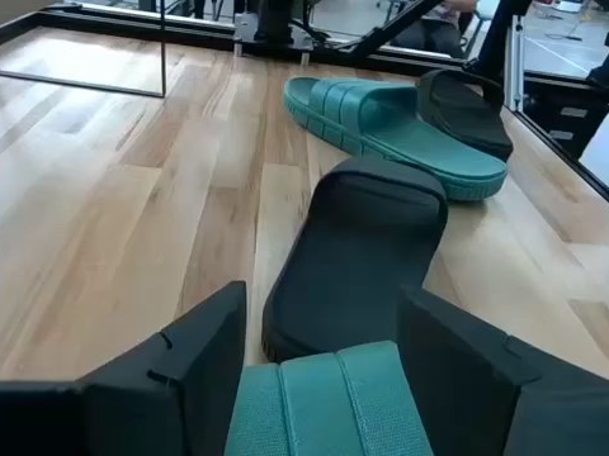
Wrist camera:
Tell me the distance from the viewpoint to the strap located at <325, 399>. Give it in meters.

0.150m.

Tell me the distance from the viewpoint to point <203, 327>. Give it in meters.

0.076m.

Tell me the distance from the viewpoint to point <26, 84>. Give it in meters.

0.462m.

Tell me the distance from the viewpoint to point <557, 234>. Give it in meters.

0.379m.

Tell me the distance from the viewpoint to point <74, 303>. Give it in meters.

0.239m.

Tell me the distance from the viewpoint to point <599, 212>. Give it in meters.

0.425m.

